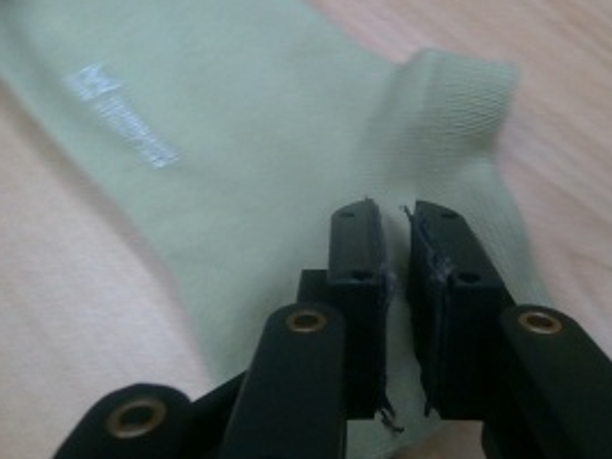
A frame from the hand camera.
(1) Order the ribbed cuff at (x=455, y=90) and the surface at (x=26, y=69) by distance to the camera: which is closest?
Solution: ribbed cuff at (x=455, y=90)
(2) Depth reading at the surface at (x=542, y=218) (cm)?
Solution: 11.3
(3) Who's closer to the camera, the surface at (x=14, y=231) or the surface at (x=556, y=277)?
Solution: surface at (x=556, y=277)
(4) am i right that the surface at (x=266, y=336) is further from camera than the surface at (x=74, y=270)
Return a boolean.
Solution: false
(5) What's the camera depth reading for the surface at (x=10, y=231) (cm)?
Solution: 12.8
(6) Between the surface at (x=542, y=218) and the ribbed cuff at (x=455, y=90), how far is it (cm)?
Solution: 3.8
